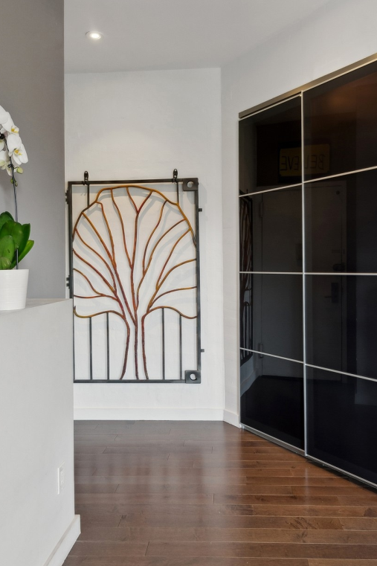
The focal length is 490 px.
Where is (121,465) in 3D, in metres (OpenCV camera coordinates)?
(-0.38, 1.03, 2.81)

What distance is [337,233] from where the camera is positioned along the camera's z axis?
259 cm

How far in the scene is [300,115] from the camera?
9.36 feet

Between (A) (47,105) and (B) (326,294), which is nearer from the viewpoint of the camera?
(A) (47,105)

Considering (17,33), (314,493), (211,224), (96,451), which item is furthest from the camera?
(211,224)

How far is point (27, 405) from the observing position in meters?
1.61

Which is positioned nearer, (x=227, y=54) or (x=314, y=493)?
(x=314, y=493)

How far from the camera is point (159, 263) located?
3.66 metres

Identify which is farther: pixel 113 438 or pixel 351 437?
pixel 113 438

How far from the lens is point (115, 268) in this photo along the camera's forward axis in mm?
3655

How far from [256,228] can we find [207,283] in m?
0.63

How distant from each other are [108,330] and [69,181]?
1.14 metres

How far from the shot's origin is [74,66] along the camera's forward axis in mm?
3531

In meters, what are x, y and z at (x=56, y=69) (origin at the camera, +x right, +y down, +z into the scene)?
(-0.62, -1.00, 2.33)

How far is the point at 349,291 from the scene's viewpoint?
2.53 meters

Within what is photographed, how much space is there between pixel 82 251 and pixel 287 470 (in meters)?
2.08

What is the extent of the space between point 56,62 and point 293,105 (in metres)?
1.37

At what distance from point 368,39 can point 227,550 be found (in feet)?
7.99

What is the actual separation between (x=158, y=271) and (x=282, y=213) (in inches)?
42.4

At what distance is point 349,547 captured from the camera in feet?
6.37

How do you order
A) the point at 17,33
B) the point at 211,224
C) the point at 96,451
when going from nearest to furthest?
the point at 17,33
the point at 96,451
the point at 211,224

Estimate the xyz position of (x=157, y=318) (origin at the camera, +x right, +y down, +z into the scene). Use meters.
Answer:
(-0.23, 0.26, 3.65)

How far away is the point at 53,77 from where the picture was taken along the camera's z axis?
7.54 feet
